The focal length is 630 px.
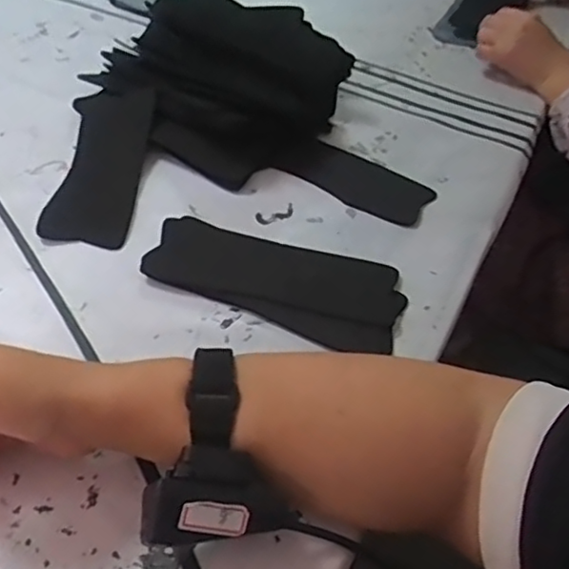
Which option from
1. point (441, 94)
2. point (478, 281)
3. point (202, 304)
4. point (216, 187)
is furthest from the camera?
point (478, 281)

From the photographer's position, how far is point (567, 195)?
794 mm

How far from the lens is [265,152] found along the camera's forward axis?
1.939 feet

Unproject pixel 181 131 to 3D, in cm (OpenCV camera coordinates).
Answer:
(-9.7, -14.5, 59.6)

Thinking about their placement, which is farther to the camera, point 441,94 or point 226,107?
point 441,94

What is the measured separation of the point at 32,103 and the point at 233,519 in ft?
1.67

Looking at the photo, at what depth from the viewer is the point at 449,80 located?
75.5 centimetres

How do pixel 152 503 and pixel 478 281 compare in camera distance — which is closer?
pixel 152 503

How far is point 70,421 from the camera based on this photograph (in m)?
0.32

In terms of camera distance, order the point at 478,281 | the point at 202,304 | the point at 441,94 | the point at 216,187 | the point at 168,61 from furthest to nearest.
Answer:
1. the point at 478,281
2. the point at 441,94
3. the point at 168,61
4. the point at 216,187
5. the point at 202,304

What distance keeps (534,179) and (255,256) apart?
0.46 meters

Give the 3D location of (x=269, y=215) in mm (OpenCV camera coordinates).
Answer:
(-13, -60, 556)

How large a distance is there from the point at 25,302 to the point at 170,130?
0.23 meters

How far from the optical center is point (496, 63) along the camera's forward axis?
789 mm

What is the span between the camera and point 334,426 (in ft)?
1.08

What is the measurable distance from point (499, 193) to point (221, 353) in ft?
1.23

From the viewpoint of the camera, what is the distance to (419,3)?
937 mm

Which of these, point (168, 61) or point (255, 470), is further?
point (168, 61)

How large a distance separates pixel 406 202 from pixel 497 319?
46.4 cm

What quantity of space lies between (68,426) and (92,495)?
0.06 meters

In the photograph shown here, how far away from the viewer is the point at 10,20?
775 millimetres

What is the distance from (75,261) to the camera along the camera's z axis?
492mm

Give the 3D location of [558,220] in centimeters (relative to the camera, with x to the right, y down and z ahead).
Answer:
(35.6, -8.3, 82.3)
